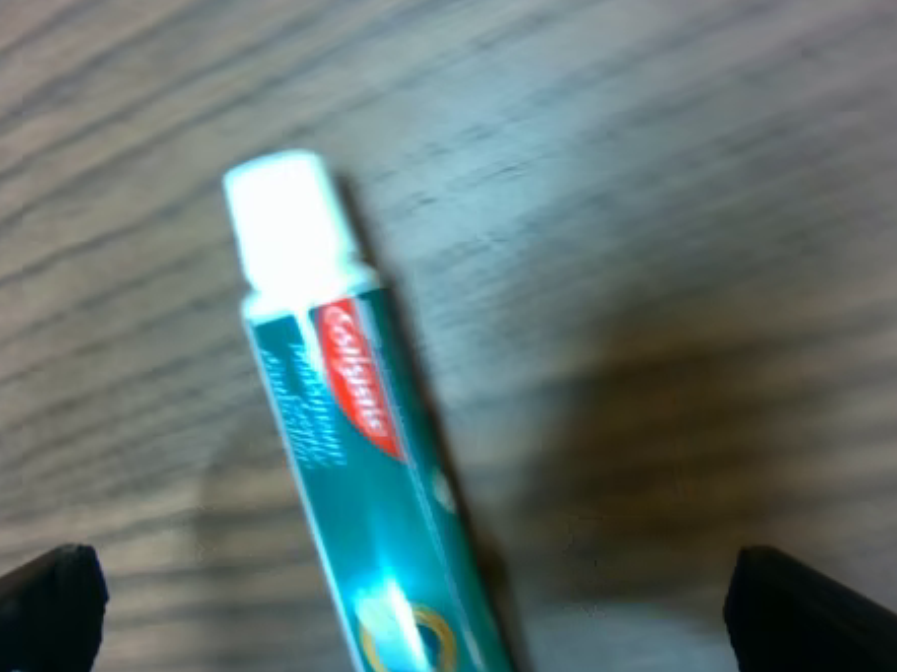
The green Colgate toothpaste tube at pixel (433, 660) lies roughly 13 millimetres from the fingertips.
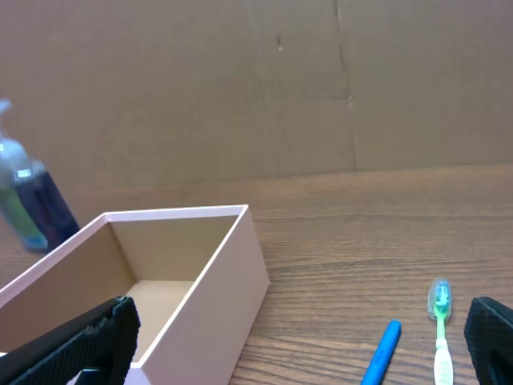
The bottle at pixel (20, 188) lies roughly 395 millimetres from the fingertips.
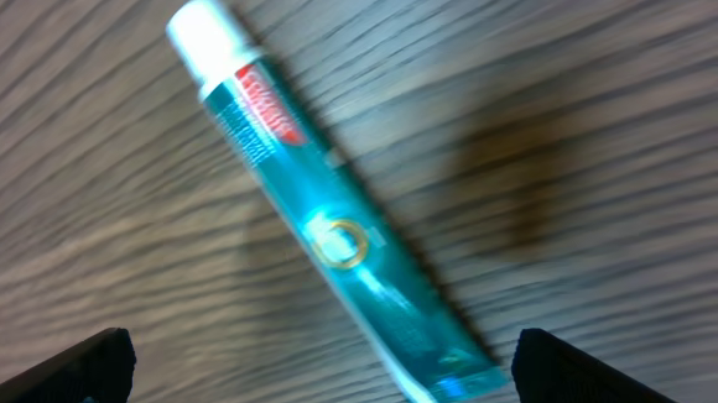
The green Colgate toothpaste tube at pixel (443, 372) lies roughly 53 millimetres from the fingertips.
